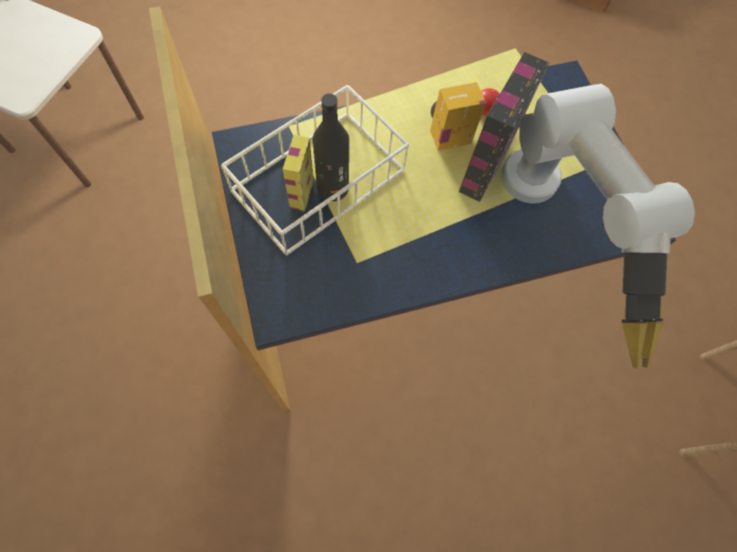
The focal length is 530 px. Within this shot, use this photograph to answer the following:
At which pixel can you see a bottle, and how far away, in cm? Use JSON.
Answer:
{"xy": [331, 151], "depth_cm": 105.8}

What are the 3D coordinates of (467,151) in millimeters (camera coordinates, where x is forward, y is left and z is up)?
(1304, -244, 307)

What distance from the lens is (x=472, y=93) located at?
3.881ft

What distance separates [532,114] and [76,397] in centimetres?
173.8

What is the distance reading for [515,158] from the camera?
125.9 centimetres

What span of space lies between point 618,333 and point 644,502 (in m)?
0.597

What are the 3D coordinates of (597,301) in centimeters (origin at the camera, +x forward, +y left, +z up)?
(207.7, -89.8, -9.9)

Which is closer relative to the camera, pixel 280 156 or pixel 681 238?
pixel 280 156

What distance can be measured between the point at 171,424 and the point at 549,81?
1.612m

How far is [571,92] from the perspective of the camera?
1004 millimetres

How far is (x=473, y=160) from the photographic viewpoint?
3.719ft

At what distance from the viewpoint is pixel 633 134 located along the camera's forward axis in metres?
2.395

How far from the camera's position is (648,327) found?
1008mm

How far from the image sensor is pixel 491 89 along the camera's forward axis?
1303 mm

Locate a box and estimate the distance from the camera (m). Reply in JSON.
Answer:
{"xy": [502, 124], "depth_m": 1.003}

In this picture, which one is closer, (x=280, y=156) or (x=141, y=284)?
(x=280, y=156)

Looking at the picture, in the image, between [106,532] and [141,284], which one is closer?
[106,532]

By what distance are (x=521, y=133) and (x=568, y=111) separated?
0.536ft

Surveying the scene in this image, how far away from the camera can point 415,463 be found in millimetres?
1820
